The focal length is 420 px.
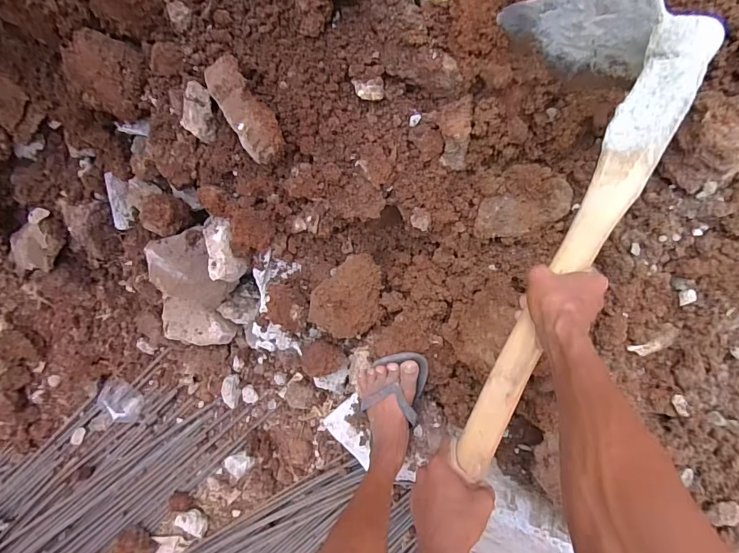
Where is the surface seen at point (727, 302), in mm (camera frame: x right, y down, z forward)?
(505, 37, 592)

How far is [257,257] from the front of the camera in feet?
2.67

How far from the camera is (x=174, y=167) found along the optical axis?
0.81 m

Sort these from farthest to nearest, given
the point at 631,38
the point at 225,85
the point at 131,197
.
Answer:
the point at 131,197 → the point at 225,85 → the point at 631,38

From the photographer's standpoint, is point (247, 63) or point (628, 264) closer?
point (628, 264)

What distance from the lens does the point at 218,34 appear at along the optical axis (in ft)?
2.38

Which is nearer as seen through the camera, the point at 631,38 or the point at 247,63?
the point at 631,38

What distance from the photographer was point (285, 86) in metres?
0.71

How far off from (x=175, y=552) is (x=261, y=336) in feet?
2.24

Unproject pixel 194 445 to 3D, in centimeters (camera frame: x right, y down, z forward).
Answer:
(-45.3, 43.8, 108.2)

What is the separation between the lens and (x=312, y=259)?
818 mm

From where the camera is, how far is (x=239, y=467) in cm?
103.2

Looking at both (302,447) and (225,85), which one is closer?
(225,85)

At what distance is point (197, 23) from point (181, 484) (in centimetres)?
105.4

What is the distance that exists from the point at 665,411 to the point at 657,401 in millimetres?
16

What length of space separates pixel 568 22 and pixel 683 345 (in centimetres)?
48.1

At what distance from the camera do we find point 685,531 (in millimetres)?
229

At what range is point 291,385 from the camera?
3.363 ft

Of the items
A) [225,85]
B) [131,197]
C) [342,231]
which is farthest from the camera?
[131,197]

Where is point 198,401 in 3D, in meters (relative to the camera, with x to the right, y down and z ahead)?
(-0.440, 0.322, 1.079)

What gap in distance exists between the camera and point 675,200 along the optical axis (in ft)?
1.94

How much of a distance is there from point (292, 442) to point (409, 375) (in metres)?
0.47

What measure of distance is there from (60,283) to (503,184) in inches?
43.40
